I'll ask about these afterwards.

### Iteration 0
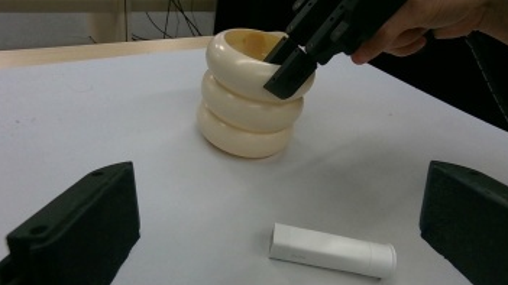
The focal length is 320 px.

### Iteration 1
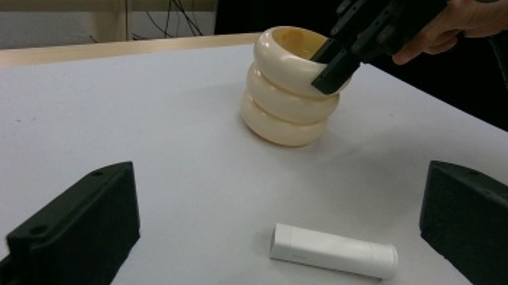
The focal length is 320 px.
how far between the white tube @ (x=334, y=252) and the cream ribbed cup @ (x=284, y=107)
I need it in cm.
14.7
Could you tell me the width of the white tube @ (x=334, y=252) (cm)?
2.5
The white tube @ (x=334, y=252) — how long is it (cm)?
9.0
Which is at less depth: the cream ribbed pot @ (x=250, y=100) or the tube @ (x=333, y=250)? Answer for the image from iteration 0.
tube
